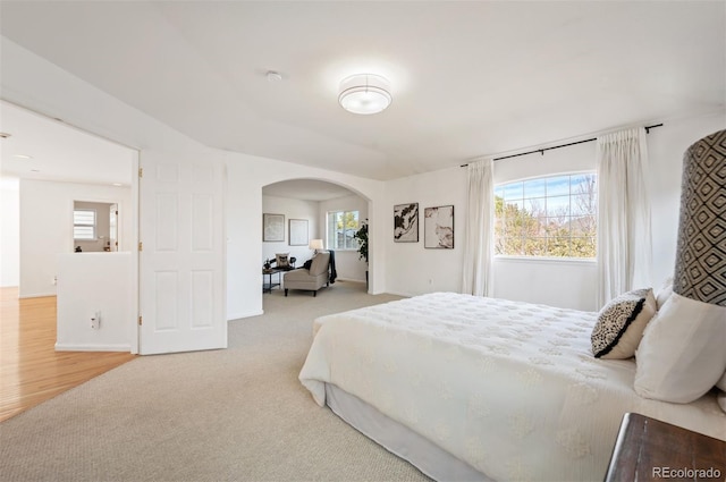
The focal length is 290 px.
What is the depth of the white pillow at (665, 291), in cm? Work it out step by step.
Endpoints: (673, 280), (656, 305)
Actual size: about 15.2 cm
Size in pixels = sqrt((673 - 656)^2 + (305 - 280)^2) = 30 px
Depth = focal length * actual size / size in pixels = 290 * 15.2 / 30 = 146.9 cm
